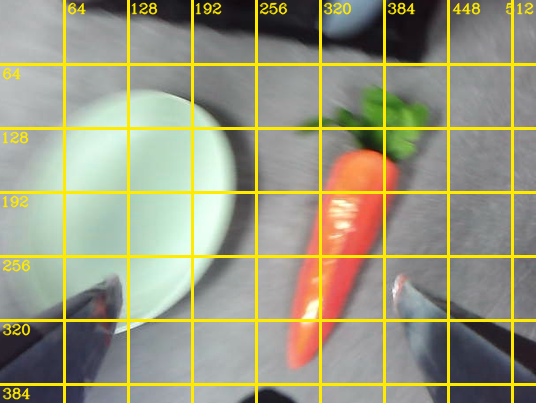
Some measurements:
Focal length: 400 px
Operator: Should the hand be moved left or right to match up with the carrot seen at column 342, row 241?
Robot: right
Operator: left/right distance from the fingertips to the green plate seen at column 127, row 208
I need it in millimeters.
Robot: left: 113
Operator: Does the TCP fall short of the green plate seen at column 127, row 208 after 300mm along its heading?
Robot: No
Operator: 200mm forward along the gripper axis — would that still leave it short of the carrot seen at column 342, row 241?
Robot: No
